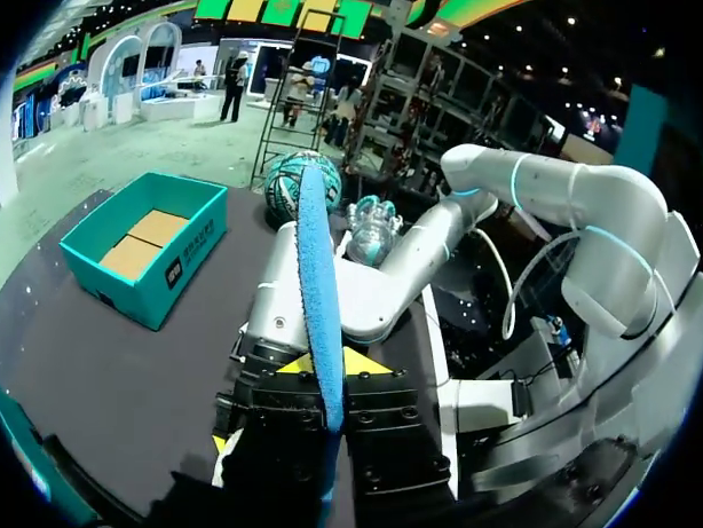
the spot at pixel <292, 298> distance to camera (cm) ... 31
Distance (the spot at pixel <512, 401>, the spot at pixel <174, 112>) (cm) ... 625
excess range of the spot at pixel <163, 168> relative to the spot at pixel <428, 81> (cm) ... 54
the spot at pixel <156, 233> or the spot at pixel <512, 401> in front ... spot at pixel <156, 233>
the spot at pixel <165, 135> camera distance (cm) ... 277
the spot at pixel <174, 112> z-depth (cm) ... 327
